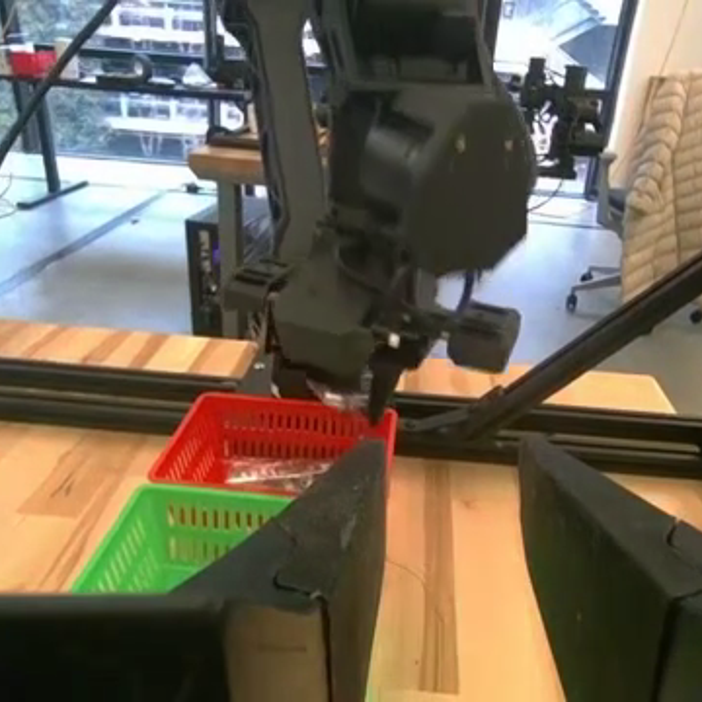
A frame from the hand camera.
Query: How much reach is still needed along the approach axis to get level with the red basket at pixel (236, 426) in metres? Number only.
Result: 0.352
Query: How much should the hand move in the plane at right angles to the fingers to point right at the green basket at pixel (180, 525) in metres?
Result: left: 0.151, down: 0.178
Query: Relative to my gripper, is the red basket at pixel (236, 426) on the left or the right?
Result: left
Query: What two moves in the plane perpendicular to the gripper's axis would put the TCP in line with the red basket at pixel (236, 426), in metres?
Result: left: 0.143, down: 0.165
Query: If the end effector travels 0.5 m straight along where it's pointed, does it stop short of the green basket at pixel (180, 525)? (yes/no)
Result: no
